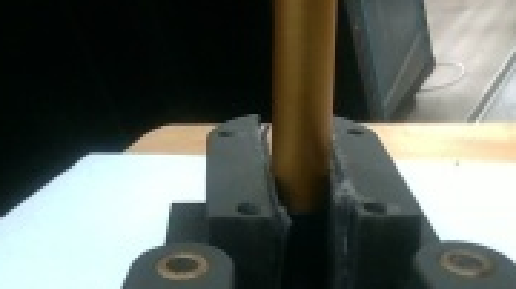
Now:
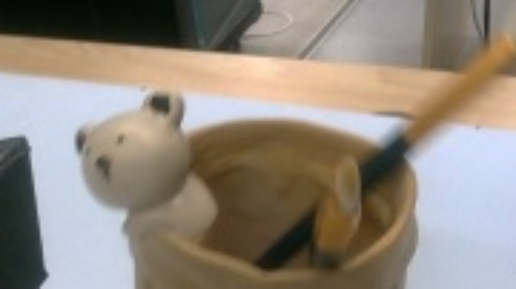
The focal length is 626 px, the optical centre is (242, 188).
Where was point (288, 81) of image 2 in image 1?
out of view
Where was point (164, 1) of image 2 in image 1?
[351, 68]
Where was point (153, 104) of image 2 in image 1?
out of view
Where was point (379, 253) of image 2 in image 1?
out of view
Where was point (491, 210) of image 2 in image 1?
out of view
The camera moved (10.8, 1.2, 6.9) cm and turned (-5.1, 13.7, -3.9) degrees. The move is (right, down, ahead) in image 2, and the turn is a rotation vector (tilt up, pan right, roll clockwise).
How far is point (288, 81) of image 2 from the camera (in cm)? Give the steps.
Match in image 1: out of view, so can't triangulate
Estimated depth: about 42.9 cm
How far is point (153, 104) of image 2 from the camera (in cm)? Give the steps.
Match in image 1: out of view, so can't triangulate
Estimated depth: about 15.2 cm
